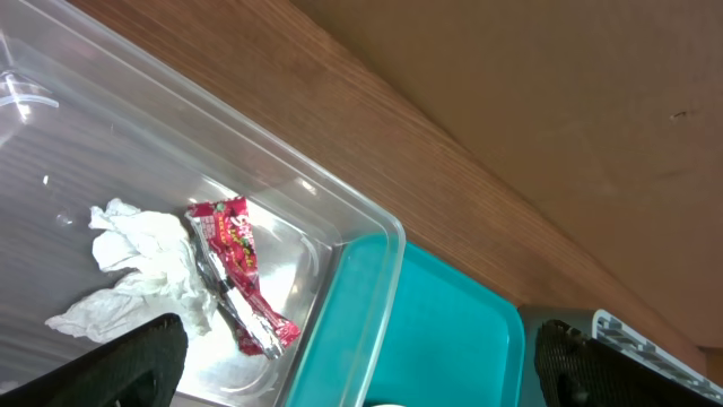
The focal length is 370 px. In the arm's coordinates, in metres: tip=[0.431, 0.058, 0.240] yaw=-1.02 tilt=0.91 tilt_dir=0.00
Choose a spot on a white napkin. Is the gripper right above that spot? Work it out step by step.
White napkin: at (141, 243)
Where the gripper would land: (193, 316)
Offset right in the picture ≈ -0.041 m
Offset up in the picture ≈ 0.051 m
Picture right, in the arm's axes = (cos(yaw), sin(yaw)) = (cos(-1.02), sin(-1.02)) = (0.523, -0.852)
Picture up, in the arm's axes = (-sin(yaw), cos(yaw)) = (0.852, 0.523)
Move = offset right · picture right + offset up · picture up = -0.041 · (0.523, -0.852) + 0.051 · (0.852, 0.523) = (0.022, 0.062) m
New position = tip + move = (0.431, 0.058) + (0.022, 0.062) = (0.453, 0.120) m
Length of the move = √(0.022² + 0.062²) = 0.066 m
Lined up (within 0.02 m)? 0.066 ≥ 0.02, so no
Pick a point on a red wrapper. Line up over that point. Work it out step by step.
Red wrapper: at (221, 215)
Where the gripper would land: (193, 316)
Offset right in the picture ≈ 0.010 m
Offset up in the picture ≈ 0.078 m
Picture right, in the arm's axes = (cos(yaw), sin(yaw)) = (cos(-1.02), sin(-1.02)) = (0.523, -0.852)
Picture up, in the arm's axes = (-sin(yaw), cos(yaw)) = (0.852, 0.523)
Move = offset right · picture right + offset up · picture up = 0.010 · (0.523, -0.852) + 0.078 · (0.852, 0.523) = (0.072, 0.032) m
New position = tip + move = (0.431, 0.058) + (0.072, 0.032) = (0.503, 0.090) m
Length of the move = √(0.072² + 0.032²) = 0.079 m
Already lined up (within 0.02 m)? 0.079 ≥ 0.02, so no
